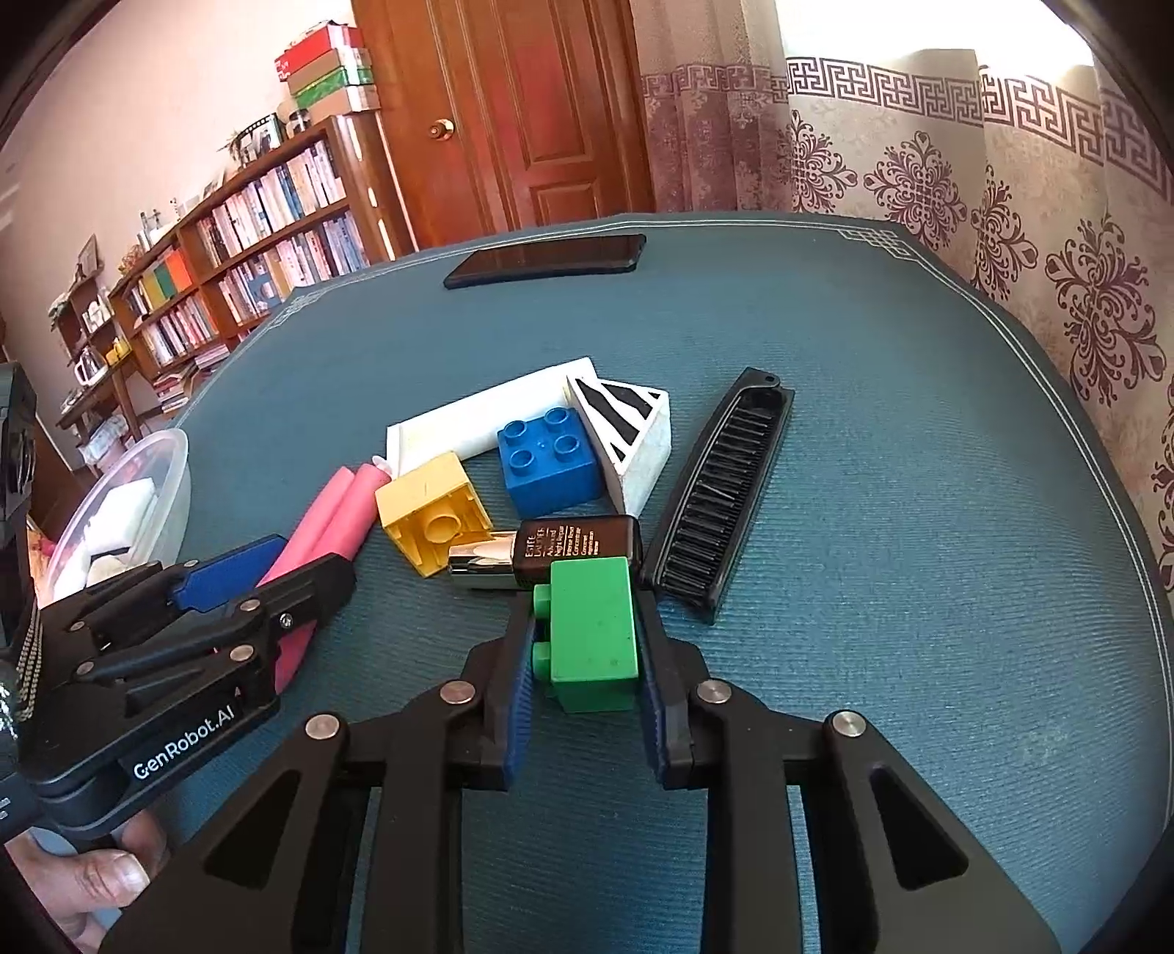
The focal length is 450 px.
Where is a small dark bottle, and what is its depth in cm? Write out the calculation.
Pixel: (511, 561)
Endpoints: (449, 567), (639, 535)
Span in the image = √((639 − 449)² + (567 − 535)²) = 193 px
Physical span ≈ 5.9 cm
Depth = focal length × physical span / span in the image = 450 × 5.9 / 193 = 13.8 cm
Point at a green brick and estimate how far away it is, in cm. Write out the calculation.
Pixel: (593, 627)
Endpoints: (550, 637), (634, 633)
Span in the image = √((634 − 550)² + (637 − 633)²) = 84 px
Physical span ≈ 1.8 cm
Depth = focal length × physical span / span in the image = 450 × 1.8 / 84 = 9.6 cm
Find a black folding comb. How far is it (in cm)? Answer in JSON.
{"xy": [690, 561], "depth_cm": 12.6}
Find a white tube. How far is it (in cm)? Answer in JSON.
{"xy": [467, 425], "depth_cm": 18.2}
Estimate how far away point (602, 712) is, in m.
0.112
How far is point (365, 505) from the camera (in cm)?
16.7
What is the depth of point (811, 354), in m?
0.200
